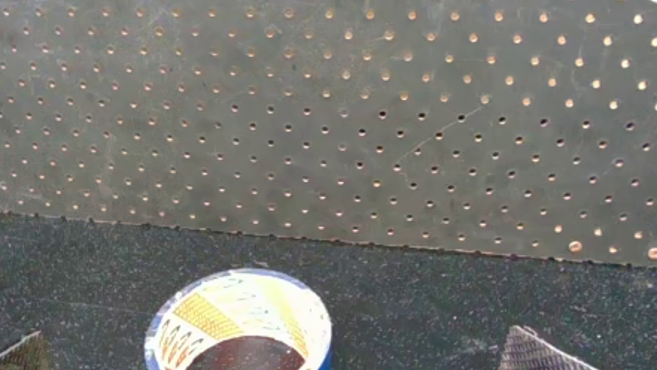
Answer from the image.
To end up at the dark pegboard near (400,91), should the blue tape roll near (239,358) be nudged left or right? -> right
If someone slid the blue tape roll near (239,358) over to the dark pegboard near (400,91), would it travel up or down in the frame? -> up
